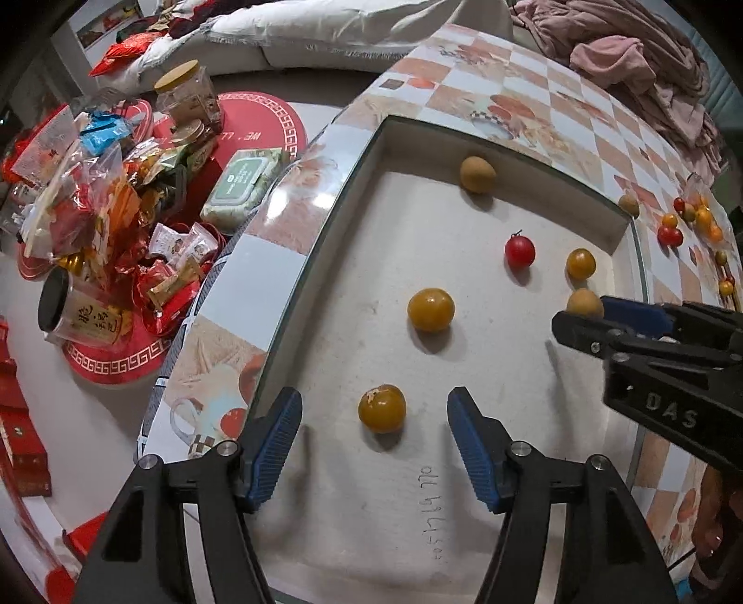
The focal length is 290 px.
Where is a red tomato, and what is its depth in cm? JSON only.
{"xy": [519, 248], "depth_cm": 15.0}
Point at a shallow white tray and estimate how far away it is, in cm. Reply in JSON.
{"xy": [347, 529], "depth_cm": 11.9}
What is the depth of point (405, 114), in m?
0.210
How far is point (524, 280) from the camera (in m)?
0.161
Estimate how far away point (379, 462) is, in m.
0.130
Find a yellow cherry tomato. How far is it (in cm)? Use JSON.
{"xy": [380, 405], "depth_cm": 12.0}
